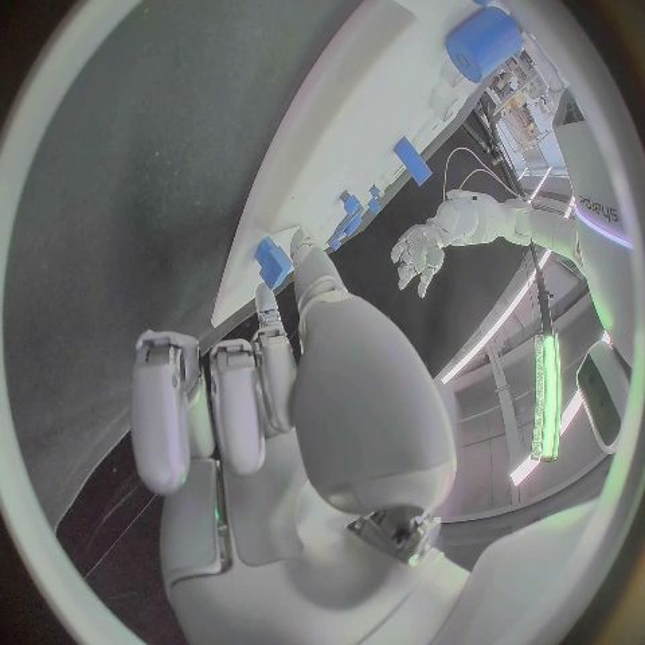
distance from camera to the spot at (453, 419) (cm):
204.8
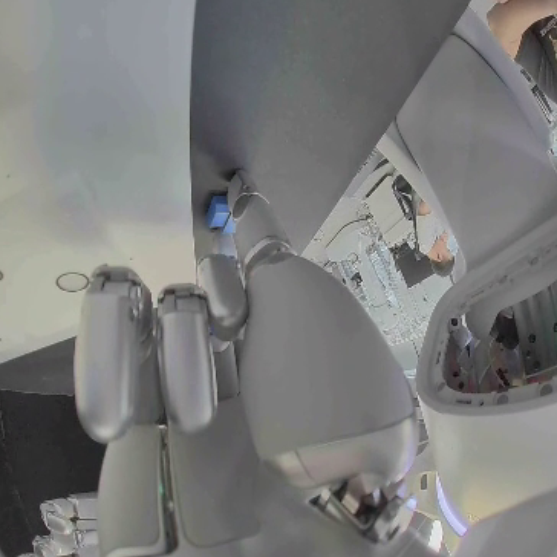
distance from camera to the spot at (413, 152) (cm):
20.8
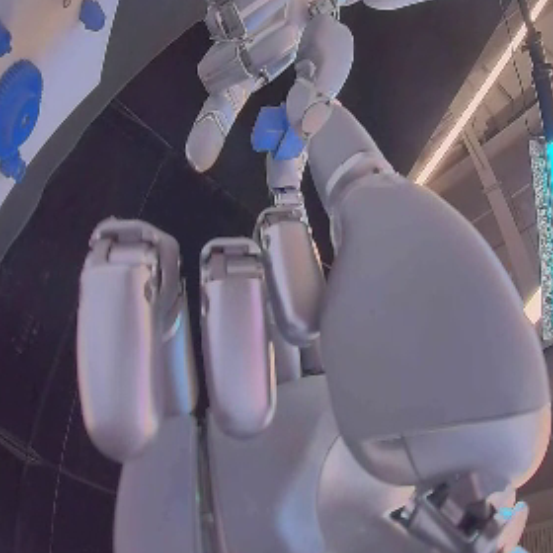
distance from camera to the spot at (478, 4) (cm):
71.3
